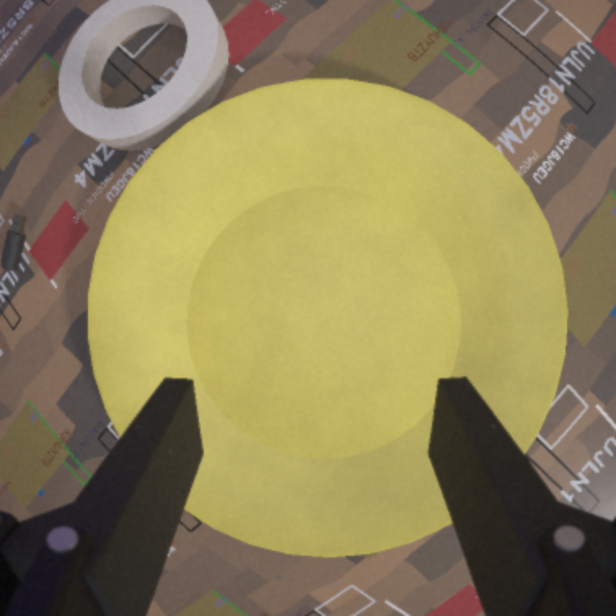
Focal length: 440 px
Query: Is the plate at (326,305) positioned less than 6 centimeters from the arm's fingertips? True or false?
Result: false
Query: What distance lies between the roll of tape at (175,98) and the tips of the gripper? Answer in a sentence.
Result: The Euclidean distance from the gripper fingertips to the roll of tape is 19.9 centimeters.
Query: Distance of the plug from the gripper fingertips? Tell me briefly.
Result: The plug lies roughly 25.6 centimeters from the fingertips.
Query: how to center the jaws on the point at (88,419)? left or right, up or down, how much
Answer in a sentence.
Result: Lining the jaws up with the point at (88,419) requires a translation of 15.0 centimeters to the left and 9.4 centimeters down.
Query: How far above or below the gripper's pointing line is the point at (548,281) in the wrist camera image? Answer in a sentence.
Result: In the gripper's frame, the point at (548,281) sits relative to its pointing line, up or down, at 0.7 centimeters up.
Query: How far ahead along the tool axis is the point at (548,281) from the TCP? Answer in a sentence.
Result: The fingertips would come level with the point at (548,281) after a forward move of 10.8 centimeters.
Query: how far sideways is the point at (548,281) from the tool tip
Answer in a sentence.
Result: Taken left-right from the claw, the point at (548,281) is located 12.3 centimeters to the right.
